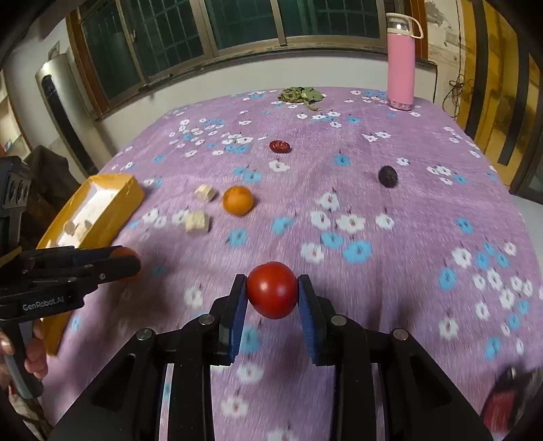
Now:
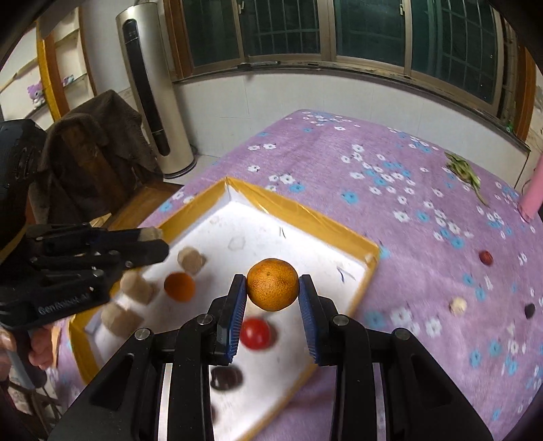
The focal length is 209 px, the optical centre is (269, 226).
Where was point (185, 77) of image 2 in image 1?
[103, 112]
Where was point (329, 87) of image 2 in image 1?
[215, 80]
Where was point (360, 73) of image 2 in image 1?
[238, 58]
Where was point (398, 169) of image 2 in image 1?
[214, 122]
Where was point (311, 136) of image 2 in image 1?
[155, 129]
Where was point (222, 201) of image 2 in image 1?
[90, 193]
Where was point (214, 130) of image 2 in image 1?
hidden
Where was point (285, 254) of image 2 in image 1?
hidden
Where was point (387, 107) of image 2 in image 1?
[271, 78]
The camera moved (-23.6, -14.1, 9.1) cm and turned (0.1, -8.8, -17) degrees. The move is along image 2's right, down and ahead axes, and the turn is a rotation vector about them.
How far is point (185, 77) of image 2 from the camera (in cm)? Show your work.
Same point in image 1: (103, 112)
Lens distortion: too large to triangulate
Estimated depth ~ 138.3 cm
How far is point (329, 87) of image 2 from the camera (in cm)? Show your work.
Same point in image 1: (215, 80)
Lens distortion: too large to triangulate
Estimated depth ~ 96.1 cm
